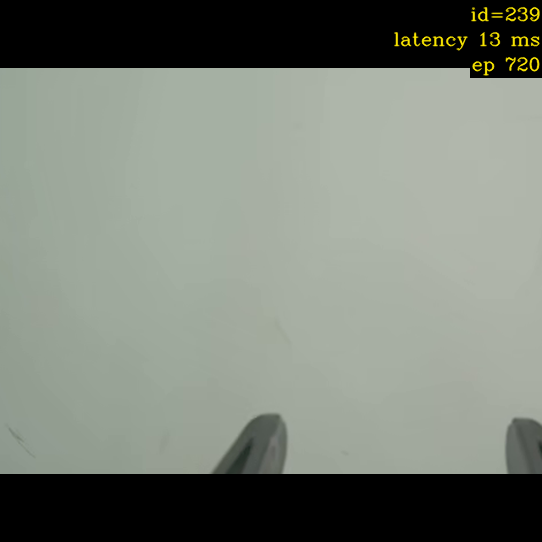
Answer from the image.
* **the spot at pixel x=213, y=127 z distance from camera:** 71.0 centimetres.
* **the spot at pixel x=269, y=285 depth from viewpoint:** 72.4 centimetres.
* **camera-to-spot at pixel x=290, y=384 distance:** 74.2 centimetres.
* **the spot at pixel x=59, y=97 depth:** 78.3 centimetres.
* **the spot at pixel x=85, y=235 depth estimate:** 81.5 centimetres.
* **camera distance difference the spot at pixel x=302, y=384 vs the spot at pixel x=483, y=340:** 11.1 centimetres.
